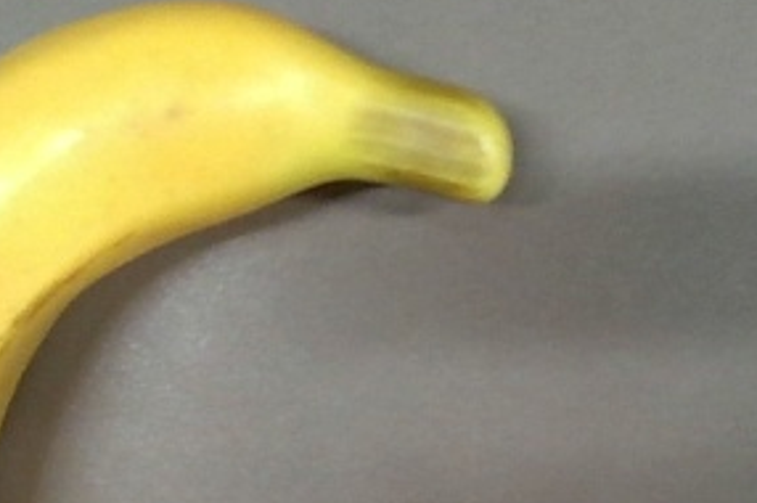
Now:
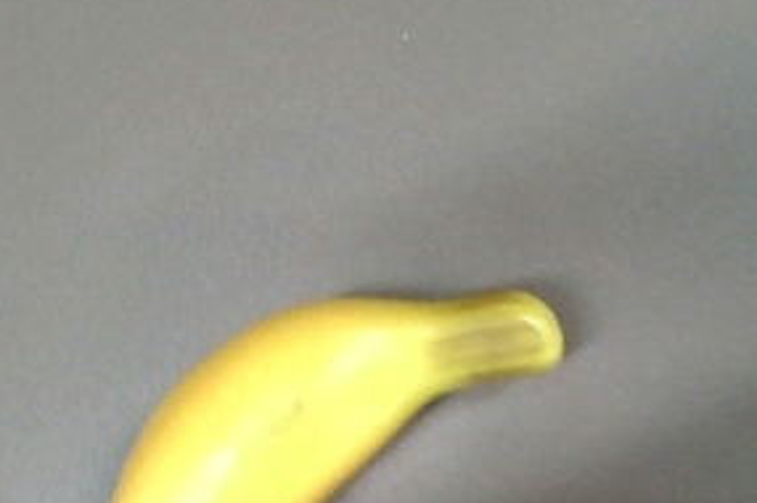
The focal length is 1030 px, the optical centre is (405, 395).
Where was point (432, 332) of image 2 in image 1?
[366, 100]
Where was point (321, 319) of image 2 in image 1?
[244, 25]
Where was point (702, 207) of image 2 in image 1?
[720, 106]
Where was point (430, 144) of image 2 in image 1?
out of view
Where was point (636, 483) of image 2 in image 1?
[517, 374]
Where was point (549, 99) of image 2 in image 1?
out of view
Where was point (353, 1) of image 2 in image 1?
out of view
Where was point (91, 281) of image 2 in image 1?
out of view
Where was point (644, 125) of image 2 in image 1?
out of view
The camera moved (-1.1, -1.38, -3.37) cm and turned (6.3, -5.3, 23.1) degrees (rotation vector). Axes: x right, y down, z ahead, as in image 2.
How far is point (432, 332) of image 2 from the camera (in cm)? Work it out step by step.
In image 1: (366, 100)
Lens distortion: small
Corrected for the turn = (366, 100) rotated by (-6.3, 5.3, -23.1) degrees = (371, 236)
Parallax in y = 236 − 332 = -96 px
Pixels from centre = 236 − 395 = -159 px
Depth = (focal length × move down − pixels from centre × move ahead) ÷ parallax = (1030 × (-1.38) − (-159) × (-3.37)) ÷ (-96) = (-1421.4 − 535.83) ÷ (-96) = -1957.23 ÷ (-96) = 20.4 cm
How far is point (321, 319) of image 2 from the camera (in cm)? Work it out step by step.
In image 1: (244, 25)
Lens distortion: small
Corrected for the turn = (244, 25) rotated by (-6.3, 5.3, -23.1) degrees = (237, 219)
Parallax in y = 219 − 319 = -100 px
Pixels from centre = 219 − 395 = -176 px
Depth = (focal length × move down − pixels from centre × move ahead) ÷ parallax = (1030 × (-1.38) − (-176) × (-3.37)) ÷ (-100) = (-1421.4 − 593.12) ÷ (-100) = -2014.52 ÷ (-100) = 20.1 cm
